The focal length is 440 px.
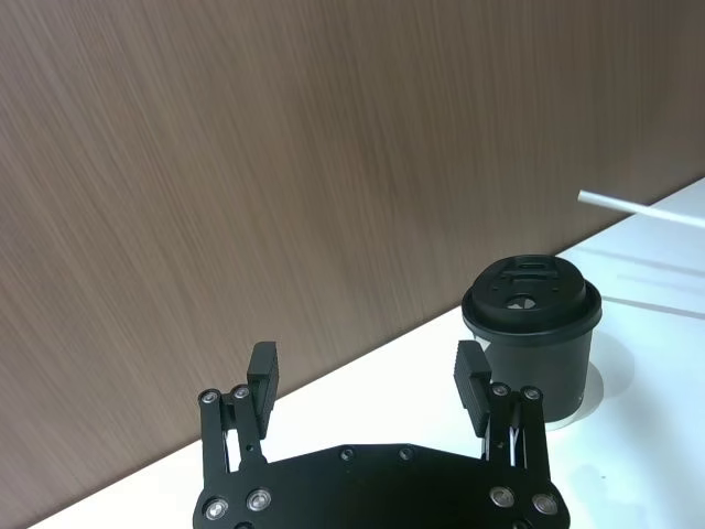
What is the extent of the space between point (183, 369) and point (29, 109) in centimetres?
22.3

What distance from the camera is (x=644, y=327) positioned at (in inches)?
14.86

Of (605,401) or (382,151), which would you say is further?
(382,151)

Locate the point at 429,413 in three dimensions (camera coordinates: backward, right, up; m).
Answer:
(-0.362, 0.065, -0.123)

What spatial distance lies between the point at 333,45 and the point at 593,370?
33.6cm

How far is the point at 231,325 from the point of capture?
38.2 cm

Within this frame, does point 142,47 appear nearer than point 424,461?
No

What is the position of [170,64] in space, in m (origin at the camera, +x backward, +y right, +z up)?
(-0.303, -0.128, 0.143)

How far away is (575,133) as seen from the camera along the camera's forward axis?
48.6 cm

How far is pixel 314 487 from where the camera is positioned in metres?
0.12

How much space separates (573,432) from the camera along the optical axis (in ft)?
0.99

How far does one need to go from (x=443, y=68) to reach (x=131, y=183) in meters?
0.28

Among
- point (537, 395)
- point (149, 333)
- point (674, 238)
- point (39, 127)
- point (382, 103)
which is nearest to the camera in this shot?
point (537, 395)

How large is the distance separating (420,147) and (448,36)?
0.10 m

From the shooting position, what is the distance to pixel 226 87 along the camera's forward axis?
0.32 meters

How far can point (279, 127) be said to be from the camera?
0.35 metres

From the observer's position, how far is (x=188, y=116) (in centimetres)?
31.8

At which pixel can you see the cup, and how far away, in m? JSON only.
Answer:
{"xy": [533, 332], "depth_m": 0.260}
